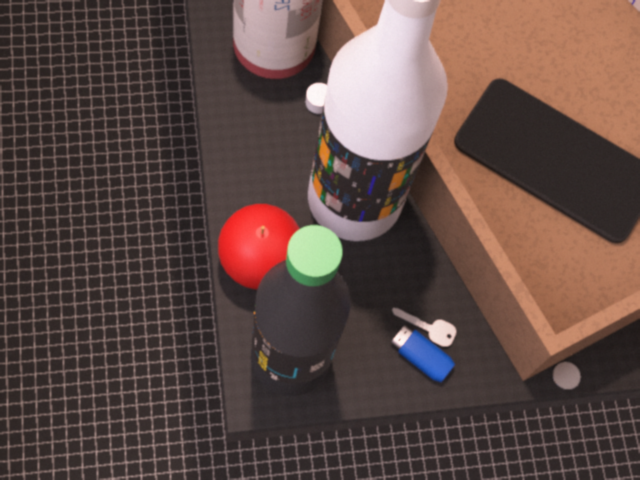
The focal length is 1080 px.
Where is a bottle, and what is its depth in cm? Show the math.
Position in the image: (300, 314)
Edge pixels: (255, 305), (348, 315)
Size in pixels = sqrt((348 - 255)^2 + (315 - 305)^2) = 94 px
Physical size: about 5.9 cm
Depth = focal length * physical size / size in pixels = 1080 * 5.9 / 94 = 67.8 cm
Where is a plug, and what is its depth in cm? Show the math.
Position in the image: (423, 354)
Edge pixels: (398, 334), (447, 372)
Size in pixels = sqrt((447 - 398)^2 + (372 - 334)^2) = 62 px
Physical size: about 4.6 cm
Depth = focal length * physical size / size in pixels = 1080 * 4.6 / 62 = 80.1 cm
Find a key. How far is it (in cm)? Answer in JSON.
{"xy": [434, 330], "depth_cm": 82.4}
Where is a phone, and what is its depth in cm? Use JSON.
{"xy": [554, 159], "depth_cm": 87.6}
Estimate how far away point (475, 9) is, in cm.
93.0
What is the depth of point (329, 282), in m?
0.615
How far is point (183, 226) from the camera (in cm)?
167.8
